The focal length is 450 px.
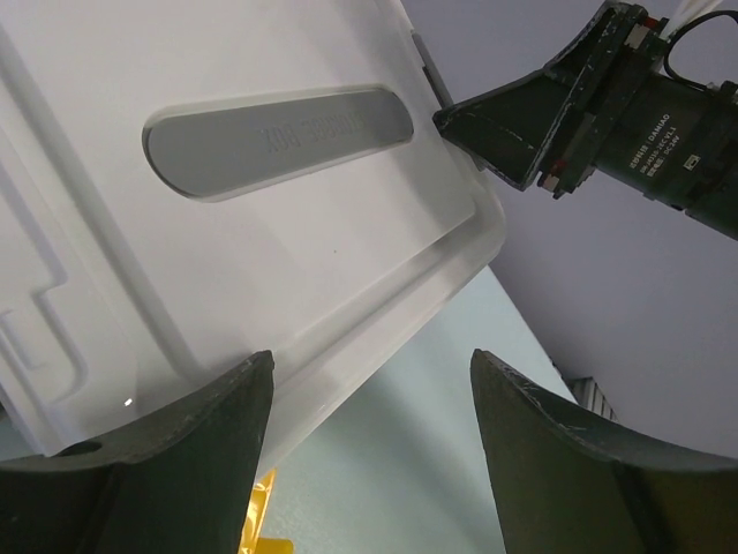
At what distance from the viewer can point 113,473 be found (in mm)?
55

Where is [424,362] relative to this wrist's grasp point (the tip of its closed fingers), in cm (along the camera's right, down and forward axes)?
(5.2, 6.2, 29.0)

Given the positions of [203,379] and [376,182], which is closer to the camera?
[203,379]

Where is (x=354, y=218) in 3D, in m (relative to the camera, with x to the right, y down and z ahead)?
(-0.008, -0.028, 0.208)

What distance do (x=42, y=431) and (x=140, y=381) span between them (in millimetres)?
24

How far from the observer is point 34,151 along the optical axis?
0.123 m

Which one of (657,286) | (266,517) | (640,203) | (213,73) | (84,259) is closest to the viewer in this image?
(84,259)

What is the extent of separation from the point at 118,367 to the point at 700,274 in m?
0.635

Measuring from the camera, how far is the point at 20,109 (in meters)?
0.123

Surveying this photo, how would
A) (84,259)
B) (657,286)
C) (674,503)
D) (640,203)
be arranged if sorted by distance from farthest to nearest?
(657,286), (640,203), (84,259), (674,503)

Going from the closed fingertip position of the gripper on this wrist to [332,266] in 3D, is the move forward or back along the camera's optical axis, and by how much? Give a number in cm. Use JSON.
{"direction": "forward", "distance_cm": 4.0}

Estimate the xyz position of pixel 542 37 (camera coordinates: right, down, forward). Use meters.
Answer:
(0.177, -0.254, 0.466)

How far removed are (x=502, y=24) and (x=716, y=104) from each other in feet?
1.061

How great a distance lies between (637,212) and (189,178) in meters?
0.539

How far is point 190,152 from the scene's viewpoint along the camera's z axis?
6.12 inches

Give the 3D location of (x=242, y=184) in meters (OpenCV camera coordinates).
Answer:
(-0.049, -0.036, 0.167)

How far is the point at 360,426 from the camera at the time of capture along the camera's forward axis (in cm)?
36.5

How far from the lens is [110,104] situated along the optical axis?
139 mm

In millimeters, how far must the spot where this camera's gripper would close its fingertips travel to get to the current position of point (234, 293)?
47

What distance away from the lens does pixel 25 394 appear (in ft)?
0.350

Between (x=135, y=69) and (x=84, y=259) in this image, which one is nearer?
(x=84, y=259)

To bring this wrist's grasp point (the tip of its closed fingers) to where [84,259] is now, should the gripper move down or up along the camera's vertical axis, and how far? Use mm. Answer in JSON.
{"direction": "up", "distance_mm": 24}

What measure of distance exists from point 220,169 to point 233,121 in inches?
0.92

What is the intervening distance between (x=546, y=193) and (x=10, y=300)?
1.843 feet

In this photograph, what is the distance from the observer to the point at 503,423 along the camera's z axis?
0.345 ft

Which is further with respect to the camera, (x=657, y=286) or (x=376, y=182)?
(x=657, y=286)

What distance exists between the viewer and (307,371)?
166mm
